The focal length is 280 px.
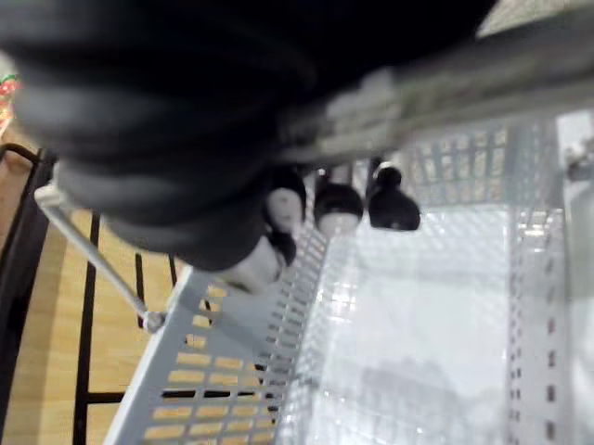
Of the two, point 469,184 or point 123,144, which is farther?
point 469,184

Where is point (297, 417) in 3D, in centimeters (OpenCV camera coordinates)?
(0.9, 20.1, 30.5)

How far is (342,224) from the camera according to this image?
101mm

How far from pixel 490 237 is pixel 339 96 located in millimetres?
305

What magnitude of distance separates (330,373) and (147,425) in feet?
0.636

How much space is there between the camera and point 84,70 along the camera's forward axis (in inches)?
1.61

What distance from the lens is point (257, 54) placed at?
0.049m

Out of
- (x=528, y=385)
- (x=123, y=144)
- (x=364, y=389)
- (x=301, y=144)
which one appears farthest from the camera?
(x=364, y=389)

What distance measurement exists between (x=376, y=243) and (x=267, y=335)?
0.173 metres

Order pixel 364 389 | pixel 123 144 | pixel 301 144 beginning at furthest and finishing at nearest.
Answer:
pixel 364 389 → pixel 301 144 → pixel 123 144

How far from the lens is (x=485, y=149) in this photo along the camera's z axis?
24.4 centimetres

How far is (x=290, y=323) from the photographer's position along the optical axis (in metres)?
0.325

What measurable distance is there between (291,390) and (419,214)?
28.7 centimetres

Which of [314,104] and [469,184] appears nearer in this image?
[314,104]

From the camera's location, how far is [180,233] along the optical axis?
0.064 metres

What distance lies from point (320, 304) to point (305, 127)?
308 millimetres

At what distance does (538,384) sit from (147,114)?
24.0 centimetres

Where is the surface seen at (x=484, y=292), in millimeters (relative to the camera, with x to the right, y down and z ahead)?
(191, 58, 275)

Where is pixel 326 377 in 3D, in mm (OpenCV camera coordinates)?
(41, 161, 312)

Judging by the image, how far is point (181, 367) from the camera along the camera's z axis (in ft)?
0.656

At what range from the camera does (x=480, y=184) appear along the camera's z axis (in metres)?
0.281

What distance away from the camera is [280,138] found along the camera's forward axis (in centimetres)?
7.1

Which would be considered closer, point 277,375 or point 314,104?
point 314,104
